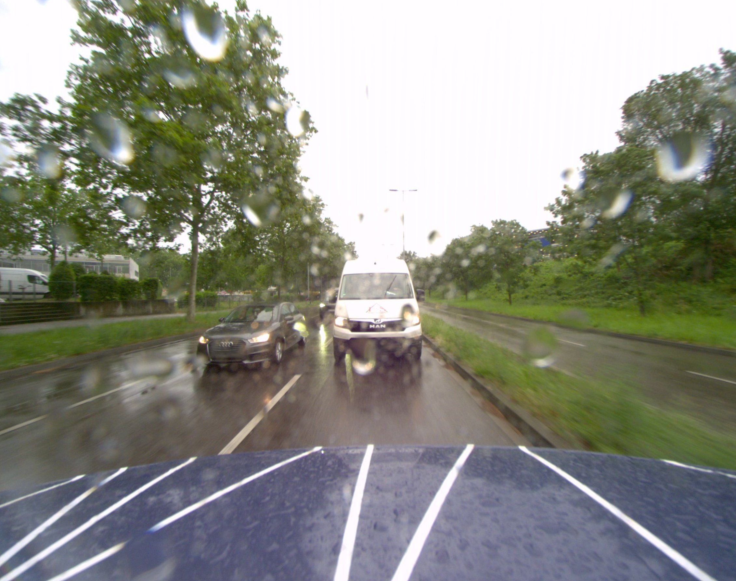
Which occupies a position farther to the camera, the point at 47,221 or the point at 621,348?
the point at 47,221

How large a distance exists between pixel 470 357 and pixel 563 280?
31858mm

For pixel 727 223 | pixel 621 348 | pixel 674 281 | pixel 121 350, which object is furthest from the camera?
pixel 674 281

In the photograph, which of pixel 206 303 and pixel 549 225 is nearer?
pixel 549 225

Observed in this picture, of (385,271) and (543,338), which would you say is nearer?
(385,271)

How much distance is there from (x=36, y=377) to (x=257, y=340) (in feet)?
16.9

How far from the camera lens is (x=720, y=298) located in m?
15.5

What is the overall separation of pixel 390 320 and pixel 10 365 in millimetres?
8795

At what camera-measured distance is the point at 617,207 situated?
1374cm

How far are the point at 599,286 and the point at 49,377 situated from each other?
111ft

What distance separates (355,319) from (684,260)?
27.2 metres

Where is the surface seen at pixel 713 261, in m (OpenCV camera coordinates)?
(21.12, -1.75, 17.86)

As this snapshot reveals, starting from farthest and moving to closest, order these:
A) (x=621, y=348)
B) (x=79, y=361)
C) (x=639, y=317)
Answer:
1. (x=639, y=317)
2. (x=621, y=348)
3. (x=79, y=361)

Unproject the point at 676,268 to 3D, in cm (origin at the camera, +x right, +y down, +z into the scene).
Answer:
(2217, -153, 2101)

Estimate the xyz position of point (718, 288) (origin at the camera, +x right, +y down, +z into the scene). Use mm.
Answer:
(19751, -70, 16414)

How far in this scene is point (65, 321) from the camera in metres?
17.6

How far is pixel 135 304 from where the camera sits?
22.8m

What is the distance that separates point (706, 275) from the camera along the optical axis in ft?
57.6

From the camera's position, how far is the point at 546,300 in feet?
95.6

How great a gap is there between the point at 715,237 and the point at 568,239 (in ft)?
24.7

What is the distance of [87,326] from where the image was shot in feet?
49.5

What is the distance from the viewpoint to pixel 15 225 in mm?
28621

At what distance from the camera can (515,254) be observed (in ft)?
92.8
